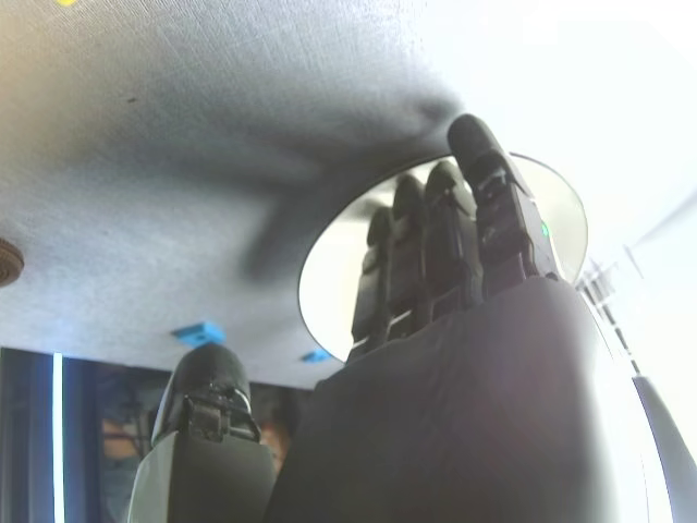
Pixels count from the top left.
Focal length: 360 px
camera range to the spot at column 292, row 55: 12.3 centimeters.
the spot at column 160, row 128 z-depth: 13.2 centimeters.
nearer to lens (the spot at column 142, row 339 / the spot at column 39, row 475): The spot at column 142, row 339.
